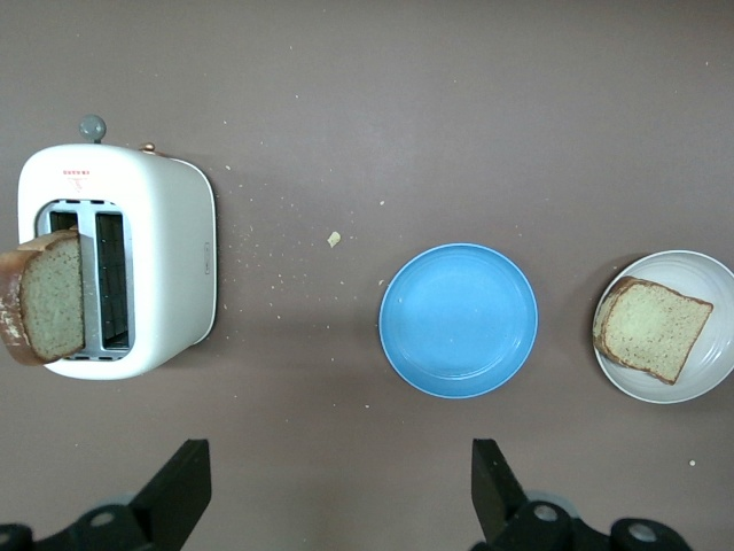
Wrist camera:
Measured sideways from the fingers, the position of the white toaster located at <168, 264> is 18.5 centimeters left.
To be in line with the blue plate located at <459, 319>, the fingertips should slide 12.3 centimeters right.
In the pointing direction, the distance still to close between the jaws and the white toaster located at <168, 264> is 26.7 centimeters.
For the fingertips to be even with the blue plate located at <459, 319>, the arm must advance 40.7 centimeters.
